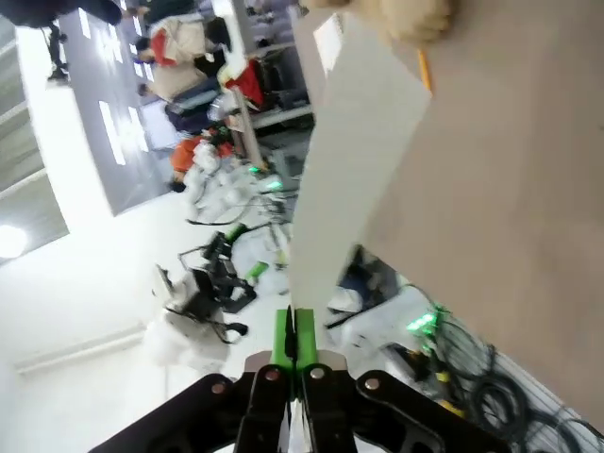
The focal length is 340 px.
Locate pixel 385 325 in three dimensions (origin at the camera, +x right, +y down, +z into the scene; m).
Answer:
(0.225, 0.245, 0.894)

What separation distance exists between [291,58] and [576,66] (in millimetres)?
3810

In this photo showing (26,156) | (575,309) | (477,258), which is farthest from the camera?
(26,156)

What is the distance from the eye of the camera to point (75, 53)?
3561mm

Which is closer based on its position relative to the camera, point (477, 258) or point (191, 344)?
point (477, 258)

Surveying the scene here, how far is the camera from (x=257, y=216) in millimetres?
3048

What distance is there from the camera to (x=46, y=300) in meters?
3.913

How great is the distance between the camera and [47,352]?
4084 mm

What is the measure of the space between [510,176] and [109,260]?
4.747 meters

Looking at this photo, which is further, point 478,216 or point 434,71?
point 478,216

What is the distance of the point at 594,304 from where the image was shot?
0.258 m

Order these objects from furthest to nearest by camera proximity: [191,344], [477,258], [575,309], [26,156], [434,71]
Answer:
1. [26,156]
2. [191,344]
3. [477,258]
4. [434,71]
5. [575,309]

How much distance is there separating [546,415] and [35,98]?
533.7cm

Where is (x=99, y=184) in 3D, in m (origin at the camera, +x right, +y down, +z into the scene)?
(-2.683, -0.669, 3.944)

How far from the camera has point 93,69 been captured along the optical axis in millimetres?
4022

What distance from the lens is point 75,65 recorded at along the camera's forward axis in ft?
11.689

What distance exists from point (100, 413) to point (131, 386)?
59.4cm

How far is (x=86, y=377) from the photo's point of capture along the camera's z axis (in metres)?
3.927

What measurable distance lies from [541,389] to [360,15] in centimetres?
78.6

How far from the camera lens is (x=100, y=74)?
4.219 metres

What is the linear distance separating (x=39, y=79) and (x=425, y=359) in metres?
5.056

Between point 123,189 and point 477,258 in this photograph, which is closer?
point 477,258

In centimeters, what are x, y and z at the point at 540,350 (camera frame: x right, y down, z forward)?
(31.1, 15.1, 35.6)
